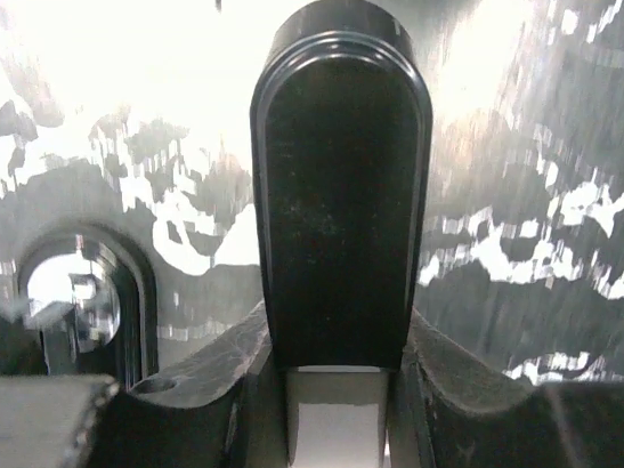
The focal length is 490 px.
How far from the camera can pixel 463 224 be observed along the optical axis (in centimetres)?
15.4

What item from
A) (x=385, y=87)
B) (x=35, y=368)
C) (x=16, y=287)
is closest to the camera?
(x=385, y=87)

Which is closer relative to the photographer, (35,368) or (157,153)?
(35,368)

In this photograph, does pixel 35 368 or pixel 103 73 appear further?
pixel 103 73

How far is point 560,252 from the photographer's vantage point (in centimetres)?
15.5

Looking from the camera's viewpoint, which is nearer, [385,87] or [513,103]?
[385,87]

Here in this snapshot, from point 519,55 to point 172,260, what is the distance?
12.3 cm

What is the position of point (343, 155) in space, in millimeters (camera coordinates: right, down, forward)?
(5, -11, 69)

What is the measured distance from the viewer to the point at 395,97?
0.065m

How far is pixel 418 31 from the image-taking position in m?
0.141

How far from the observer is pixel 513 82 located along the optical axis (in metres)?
0.143

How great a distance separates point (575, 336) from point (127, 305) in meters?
0.147

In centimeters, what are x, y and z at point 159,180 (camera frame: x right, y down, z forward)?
(-4.7, -1.6, 15.5)

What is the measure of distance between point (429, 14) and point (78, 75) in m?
0.104

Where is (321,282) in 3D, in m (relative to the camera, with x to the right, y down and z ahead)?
(0.002, 0.008, 0.082)

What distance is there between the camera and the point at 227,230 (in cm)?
15.7

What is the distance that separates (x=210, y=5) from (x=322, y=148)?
95mm

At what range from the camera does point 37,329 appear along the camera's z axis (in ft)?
0.407

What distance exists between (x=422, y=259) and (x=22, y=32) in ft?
0.447

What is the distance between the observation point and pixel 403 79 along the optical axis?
0.064 meters

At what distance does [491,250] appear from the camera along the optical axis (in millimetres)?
156

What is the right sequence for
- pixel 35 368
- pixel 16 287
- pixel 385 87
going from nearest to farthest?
pixel 385 87 < pixel 35 368 < pixel 16 287

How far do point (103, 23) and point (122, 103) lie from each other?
2.2 centimetres
